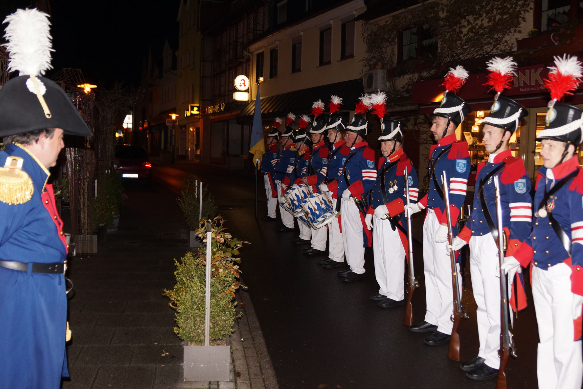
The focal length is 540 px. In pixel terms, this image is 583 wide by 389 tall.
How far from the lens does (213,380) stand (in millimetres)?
4550

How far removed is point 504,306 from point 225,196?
16.6 meters

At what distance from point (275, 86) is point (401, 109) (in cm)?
1290

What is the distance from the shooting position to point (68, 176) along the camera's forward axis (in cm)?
914

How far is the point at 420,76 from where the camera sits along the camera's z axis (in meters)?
18.4

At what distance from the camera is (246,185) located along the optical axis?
25315 mm

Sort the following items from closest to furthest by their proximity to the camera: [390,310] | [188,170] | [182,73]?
[390,310], [188,170], [182,73]

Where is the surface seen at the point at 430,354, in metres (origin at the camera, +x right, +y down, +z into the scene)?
(1.39, 1.61, 5.37)

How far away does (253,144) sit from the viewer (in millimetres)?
15108

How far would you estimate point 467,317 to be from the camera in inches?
227

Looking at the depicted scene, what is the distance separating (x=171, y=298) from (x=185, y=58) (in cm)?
4912

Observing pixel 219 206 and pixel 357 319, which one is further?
pixel 219 206

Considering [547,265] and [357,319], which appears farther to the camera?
[357,319]

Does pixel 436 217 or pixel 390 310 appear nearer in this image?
pixel 436 217

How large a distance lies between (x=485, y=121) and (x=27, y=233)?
3722 millimetres

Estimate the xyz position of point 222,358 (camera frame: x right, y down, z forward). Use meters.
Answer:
(-0.58, 1.38, 4.53)

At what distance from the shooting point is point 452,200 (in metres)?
5.18

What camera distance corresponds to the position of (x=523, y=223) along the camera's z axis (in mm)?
4213

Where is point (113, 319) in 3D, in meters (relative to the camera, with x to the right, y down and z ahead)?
(-1.96, 1.38, 5.99)

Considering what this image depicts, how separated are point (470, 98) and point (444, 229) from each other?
1145 centimetres

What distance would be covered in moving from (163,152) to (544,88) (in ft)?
114

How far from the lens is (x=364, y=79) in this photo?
68.9ft

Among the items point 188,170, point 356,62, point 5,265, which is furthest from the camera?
point 188,170
